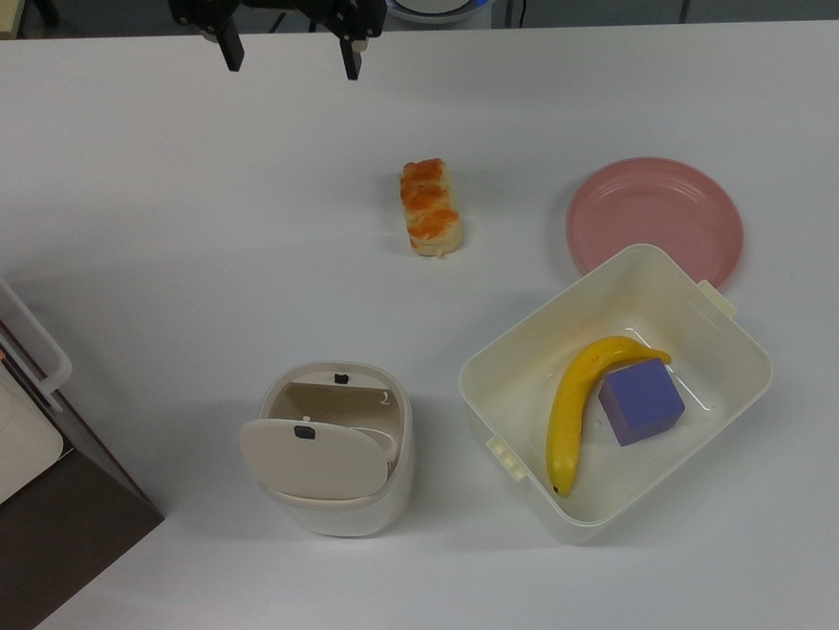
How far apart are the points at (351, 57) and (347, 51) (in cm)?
0.7
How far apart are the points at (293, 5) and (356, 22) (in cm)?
4.5
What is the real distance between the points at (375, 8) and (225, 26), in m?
0.11
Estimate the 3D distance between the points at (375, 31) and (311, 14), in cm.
4.4
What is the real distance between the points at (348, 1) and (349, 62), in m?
0.04
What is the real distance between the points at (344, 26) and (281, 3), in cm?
4.5
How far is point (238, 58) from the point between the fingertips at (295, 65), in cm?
4.4
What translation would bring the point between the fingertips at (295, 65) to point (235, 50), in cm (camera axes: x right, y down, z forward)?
-4.3, -0.9, -0.9
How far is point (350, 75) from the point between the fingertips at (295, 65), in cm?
4.7
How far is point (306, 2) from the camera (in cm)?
57.7
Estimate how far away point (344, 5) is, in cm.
60.6
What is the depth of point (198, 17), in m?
0.61
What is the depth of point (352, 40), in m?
0.61
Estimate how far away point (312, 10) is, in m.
0.58
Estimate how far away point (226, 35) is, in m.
0.63
